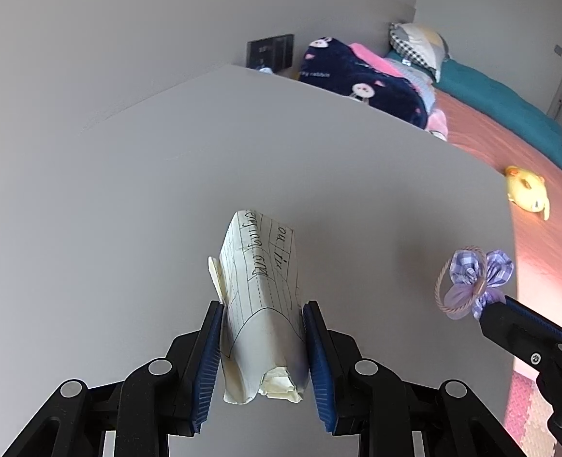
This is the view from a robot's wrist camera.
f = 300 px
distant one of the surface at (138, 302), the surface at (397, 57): The surface at (397, 57).
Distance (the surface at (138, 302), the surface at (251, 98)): 31.1 cm.
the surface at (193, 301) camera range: 17.6 cm.
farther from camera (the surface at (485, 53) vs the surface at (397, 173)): The surface at (485, 53).
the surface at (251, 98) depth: 38.0 cm.
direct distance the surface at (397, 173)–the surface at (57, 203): 33.8 cm.
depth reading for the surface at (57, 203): 21.5 cm.
